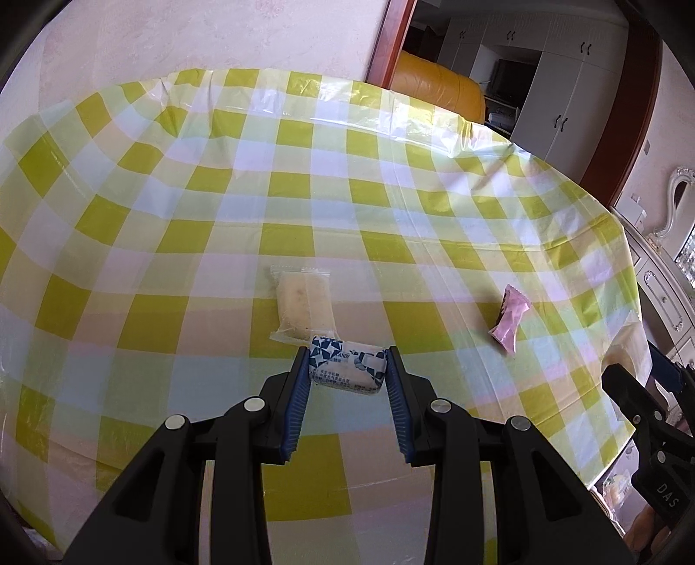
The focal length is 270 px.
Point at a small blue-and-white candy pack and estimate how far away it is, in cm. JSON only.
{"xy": [347, 367], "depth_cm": 11.3}
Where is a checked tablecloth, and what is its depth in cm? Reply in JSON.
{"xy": [216, 208], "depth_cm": 27.9}
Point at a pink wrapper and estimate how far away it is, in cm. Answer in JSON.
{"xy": [511, 319], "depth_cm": 23.1}
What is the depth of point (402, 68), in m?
0.939
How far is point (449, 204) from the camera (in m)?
0.400
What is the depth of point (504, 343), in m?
0.225
